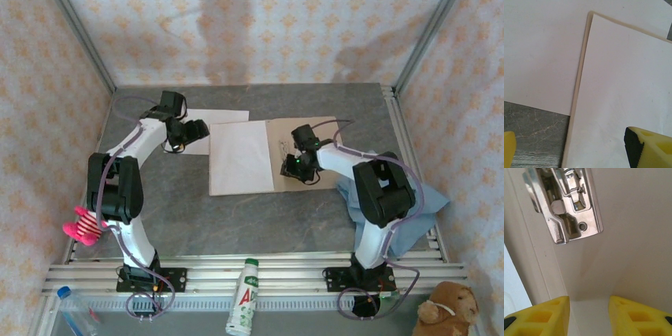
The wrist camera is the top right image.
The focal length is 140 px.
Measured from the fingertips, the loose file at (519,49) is 0.109 m away.
